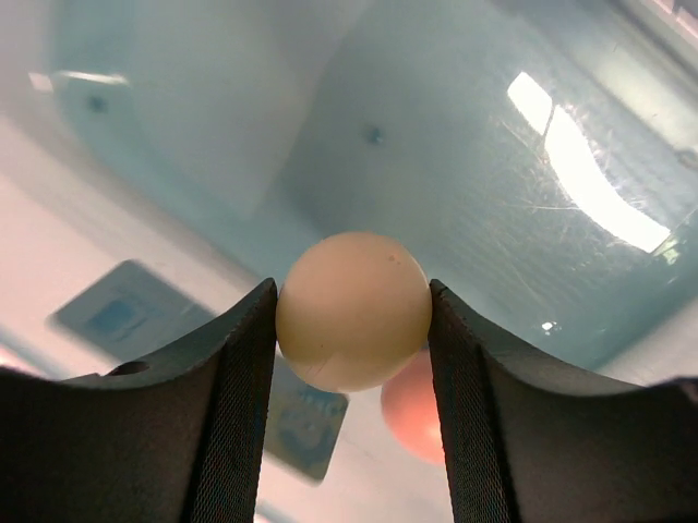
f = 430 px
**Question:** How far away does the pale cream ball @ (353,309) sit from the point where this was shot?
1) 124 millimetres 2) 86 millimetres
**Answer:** 1

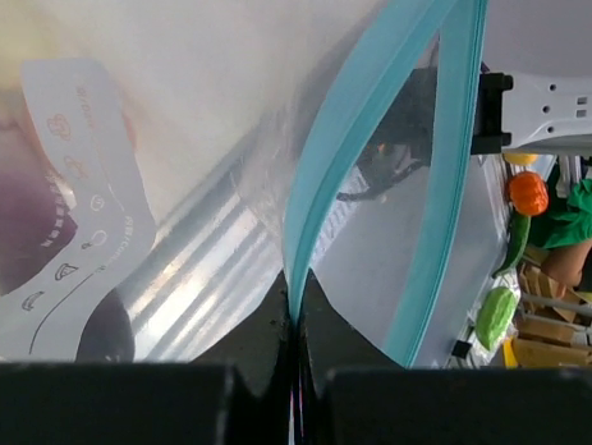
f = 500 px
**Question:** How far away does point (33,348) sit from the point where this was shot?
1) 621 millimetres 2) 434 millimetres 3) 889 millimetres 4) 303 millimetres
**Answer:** 4

